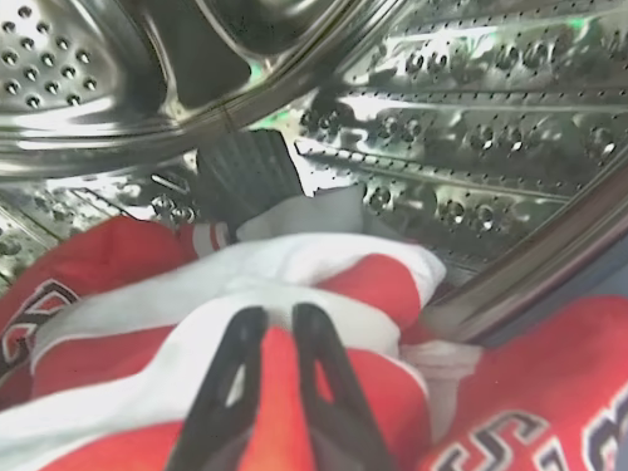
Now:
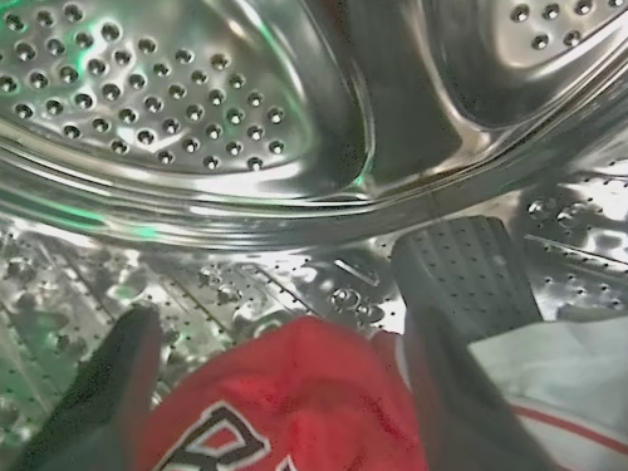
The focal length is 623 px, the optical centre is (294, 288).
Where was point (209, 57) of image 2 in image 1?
[15, 8]
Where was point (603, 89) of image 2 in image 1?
[348, 19]
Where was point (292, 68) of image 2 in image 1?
[89, 17]
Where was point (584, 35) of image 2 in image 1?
out of view
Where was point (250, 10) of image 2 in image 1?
out of view
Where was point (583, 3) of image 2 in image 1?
out of view
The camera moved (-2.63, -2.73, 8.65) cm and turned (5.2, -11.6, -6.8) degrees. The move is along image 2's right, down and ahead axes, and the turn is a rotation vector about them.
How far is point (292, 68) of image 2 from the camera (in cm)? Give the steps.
Same point in image 1: (89, 17)
Lens distortion: small
Corrected for the turn = (89, 17) rotated by (-5.2, 11.6, 6.8) degrees = (254, 77)
Parallax in x = 254 − 292 = -38 px
Pixels from centre = 254 − 294 = -40 px
Depth = (focal length × move right − pixels from centre × move ahead) / parallax = (623 × (-2.63) − (-40) × 8.65) / (-38) = (-1638.49 − (-346)) / (-38) = -1292.49 / (-38) = 34.0 cm
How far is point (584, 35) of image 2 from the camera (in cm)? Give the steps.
Same point in image 1: out of view, so can't triangulate
Estimated depth ≈ 31.9 cm
